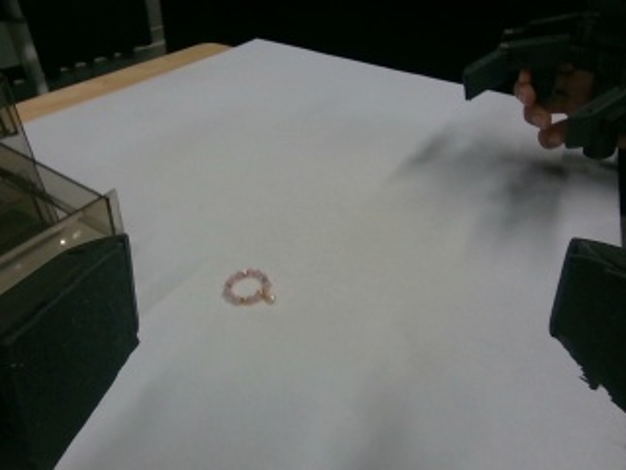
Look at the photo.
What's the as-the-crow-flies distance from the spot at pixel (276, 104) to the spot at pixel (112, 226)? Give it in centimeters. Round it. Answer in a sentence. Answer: A straight line from the spot at pixel (276, 104) to the spot at pixel (112, 226) would be 28 cm long.
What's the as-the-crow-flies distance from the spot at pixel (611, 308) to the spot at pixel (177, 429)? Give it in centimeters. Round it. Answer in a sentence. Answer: A straight line from the spot at pixel (611, 308) to the spot at pixel (177, 429) would be 17 cm long.
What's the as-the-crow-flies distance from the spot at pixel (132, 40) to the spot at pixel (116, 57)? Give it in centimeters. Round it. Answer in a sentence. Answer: A straight line from the spot at pixel (132, 40) to the spot at pixel (116, 57) would be 13 cm long.
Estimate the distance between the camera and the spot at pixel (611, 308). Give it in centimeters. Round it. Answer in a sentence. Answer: In this image, the depth of the spot at pixel (611, 308) is roughly 7 cm.
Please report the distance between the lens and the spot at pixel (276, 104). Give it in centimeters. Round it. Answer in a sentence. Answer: The depth at the spot at pixel (276, 104) is 46 cm.
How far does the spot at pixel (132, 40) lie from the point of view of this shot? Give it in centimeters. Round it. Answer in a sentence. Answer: The distance from the camera to the spot at pixel (132, 40) is 202 cm.
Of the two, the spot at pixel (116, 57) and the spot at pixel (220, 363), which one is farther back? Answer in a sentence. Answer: Checking the spot at pixel (116, 57) against the spot at pixel (220, 363), the farther from the camera turns out to be the spot at pixel (116, 57).
